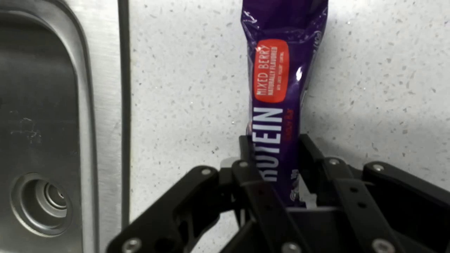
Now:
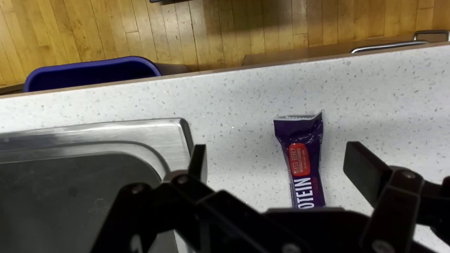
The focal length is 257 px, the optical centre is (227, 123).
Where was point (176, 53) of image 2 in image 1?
hidden
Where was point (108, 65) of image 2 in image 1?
out of view
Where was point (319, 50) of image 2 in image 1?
hidden
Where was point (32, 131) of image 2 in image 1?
out of view
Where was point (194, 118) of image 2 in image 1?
out of view
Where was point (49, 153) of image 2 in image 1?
out of view
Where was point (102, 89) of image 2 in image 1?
out of view
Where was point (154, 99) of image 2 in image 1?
out of view
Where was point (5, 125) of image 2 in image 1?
out of view
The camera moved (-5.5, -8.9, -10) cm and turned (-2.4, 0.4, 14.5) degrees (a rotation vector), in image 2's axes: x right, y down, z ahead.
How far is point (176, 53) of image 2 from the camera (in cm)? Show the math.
Same point in image 1: hidden, so can't triangulate
Depth ≈ 111.5 cm
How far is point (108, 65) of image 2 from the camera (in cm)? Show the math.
Same point in image 1: out of view, so can't triangulate
Depth ≈ 62.1 cm
